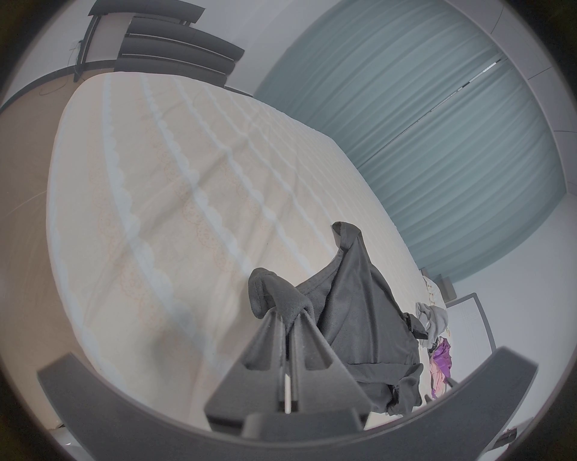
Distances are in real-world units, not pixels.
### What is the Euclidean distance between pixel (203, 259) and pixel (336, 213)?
approximately 31 centimetres

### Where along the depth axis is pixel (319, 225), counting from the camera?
approximately 28 centimetres

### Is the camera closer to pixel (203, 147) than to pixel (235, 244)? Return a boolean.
false

